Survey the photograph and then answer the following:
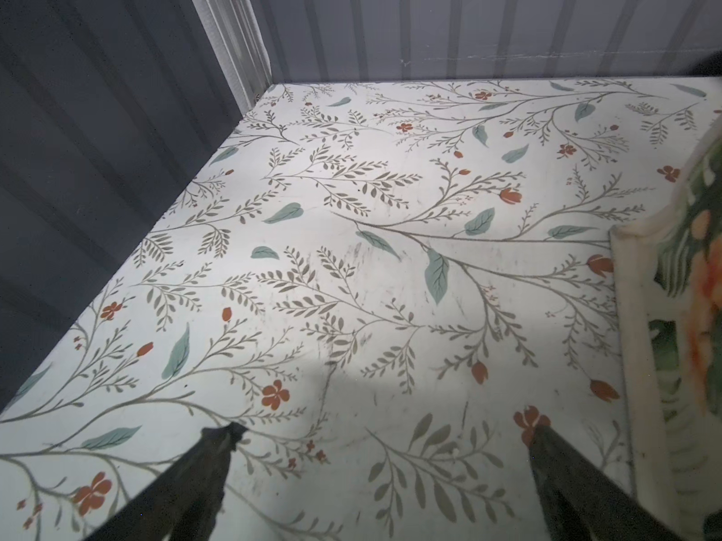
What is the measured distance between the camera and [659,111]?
25.3cm

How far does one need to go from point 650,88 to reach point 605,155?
122mm

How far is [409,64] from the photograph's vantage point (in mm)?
380

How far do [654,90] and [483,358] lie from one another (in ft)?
1.035

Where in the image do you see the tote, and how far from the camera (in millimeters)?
[713, 290], 111 millimeters

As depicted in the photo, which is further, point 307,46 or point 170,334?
point 307,46

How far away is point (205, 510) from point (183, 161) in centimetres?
35.9

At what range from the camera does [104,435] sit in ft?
0.545

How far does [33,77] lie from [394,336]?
0.304 meters

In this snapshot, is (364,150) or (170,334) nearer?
(170,334)

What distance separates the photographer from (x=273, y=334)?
18.5 centimetres

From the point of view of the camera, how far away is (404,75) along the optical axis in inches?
15.36

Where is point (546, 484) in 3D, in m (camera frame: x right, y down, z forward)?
(0.053, 0.056, 0.082)

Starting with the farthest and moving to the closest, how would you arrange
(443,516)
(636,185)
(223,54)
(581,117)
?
(223,54), (581,117), (636,185), (443,516)

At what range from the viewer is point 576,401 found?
0.137 metres

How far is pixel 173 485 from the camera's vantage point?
0.240 feet

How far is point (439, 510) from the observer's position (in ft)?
0.406

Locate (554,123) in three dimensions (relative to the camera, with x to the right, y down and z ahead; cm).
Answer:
(17.6, -12.5, 26.5)
